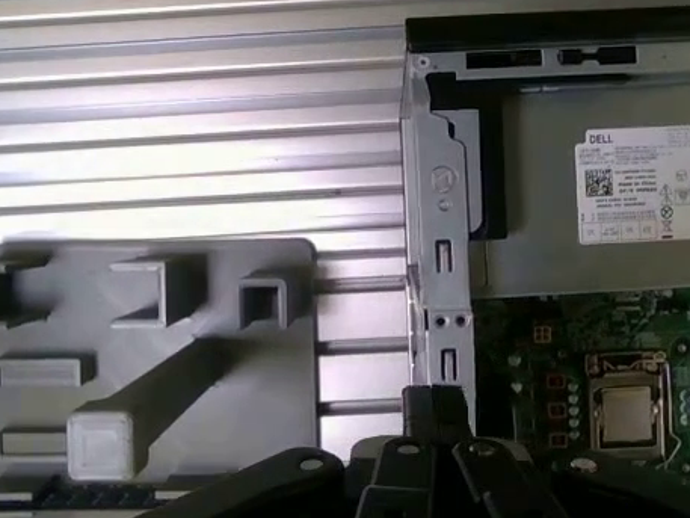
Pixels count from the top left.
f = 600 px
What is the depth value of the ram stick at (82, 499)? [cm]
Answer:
~38.5 cm.
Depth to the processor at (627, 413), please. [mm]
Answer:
~358 mm.
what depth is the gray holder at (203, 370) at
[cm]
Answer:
~36.4 cm.
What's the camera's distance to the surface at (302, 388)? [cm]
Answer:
~38.6 cm.
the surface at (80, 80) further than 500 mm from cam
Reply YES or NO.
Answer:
NO.
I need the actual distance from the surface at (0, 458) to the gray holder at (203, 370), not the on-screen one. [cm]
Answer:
~14.7 cm.
